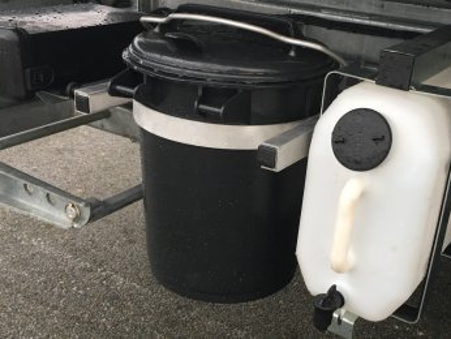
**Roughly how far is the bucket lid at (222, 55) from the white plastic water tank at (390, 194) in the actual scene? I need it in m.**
0.39

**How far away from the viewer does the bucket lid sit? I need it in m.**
1.53

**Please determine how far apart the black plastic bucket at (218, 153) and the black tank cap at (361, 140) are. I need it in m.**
0.37

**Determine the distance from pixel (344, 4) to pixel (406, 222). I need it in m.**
0.68

